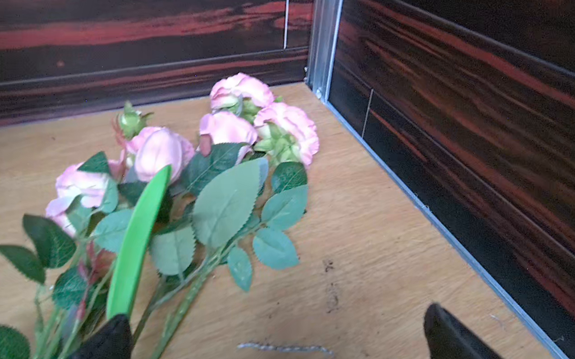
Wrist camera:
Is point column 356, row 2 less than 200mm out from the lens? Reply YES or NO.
NO
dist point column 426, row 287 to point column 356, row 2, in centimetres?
approx. 35.4cm
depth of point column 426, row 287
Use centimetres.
approx. 25.6cm
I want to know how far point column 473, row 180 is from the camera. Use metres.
approx. 0.315m
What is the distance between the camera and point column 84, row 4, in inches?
approx. 13.4in
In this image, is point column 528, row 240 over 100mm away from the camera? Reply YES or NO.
YES
